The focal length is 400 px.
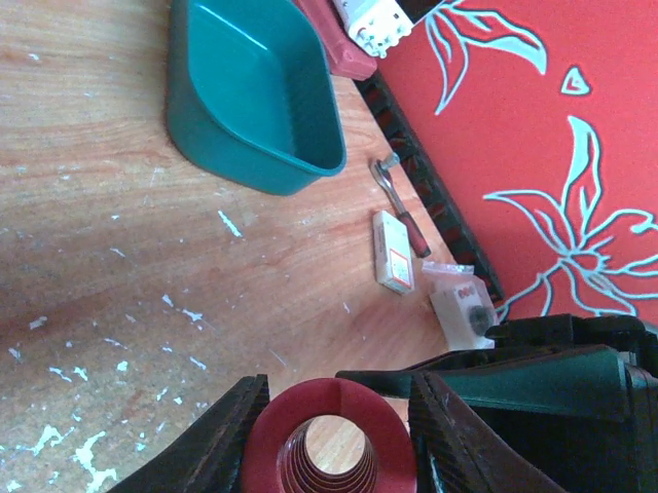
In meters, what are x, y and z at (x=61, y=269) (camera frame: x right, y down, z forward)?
(-0.159, 0.011, 0.230)

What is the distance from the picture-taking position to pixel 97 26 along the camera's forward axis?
32.3 cm

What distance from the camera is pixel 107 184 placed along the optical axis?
0.273 meters

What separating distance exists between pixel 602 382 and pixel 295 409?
8.6 cm

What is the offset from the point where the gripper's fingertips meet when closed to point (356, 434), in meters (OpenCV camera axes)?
(0.016, 0.120, 0.239)

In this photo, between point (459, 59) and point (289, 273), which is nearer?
point (289, 273)

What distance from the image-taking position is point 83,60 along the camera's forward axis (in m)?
0.300

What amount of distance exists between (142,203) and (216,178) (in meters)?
0.077

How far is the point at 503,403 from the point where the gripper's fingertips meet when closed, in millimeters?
44

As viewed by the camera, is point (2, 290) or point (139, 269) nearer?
point (2, 290)

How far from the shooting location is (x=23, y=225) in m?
0.226

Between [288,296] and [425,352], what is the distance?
20.0 cm

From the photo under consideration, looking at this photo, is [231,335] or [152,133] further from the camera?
[152,133]

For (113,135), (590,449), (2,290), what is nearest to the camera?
(590,449)

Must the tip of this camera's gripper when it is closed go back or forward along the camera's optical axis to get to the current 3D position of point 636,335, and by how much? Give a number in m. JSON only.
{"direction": "forward", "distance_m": 0.035}

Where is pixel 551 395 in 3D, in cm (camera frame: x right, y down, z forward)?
(5.7, 3.9, 10.6)

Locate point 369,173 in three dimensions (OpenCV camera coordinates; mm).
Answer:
(46, -108, 554)

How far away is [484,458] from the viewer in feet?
0.183

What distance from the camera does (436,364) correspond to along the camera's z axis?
5.74 inches

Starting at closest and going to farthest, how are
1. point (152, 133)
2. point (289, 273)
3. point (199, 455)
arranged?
1. point (199, 455)
2. point (152, 133)
3. point (289, 273)

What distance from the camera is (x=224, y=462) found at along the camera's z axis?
2.46 inches

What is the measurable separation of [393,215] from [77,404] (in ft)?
1.387

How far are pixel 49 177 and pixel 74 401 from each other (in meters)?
0.137

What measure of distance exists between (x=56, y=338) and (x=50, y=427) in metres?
0.045

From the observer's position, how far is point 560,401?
10.6cm

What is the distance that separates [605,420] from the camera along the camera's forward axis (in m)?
0.113

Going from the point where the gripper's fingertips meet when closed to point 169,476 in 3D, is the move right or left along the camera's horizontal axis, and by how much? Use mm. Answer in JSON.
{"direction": "left", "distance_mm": 23}
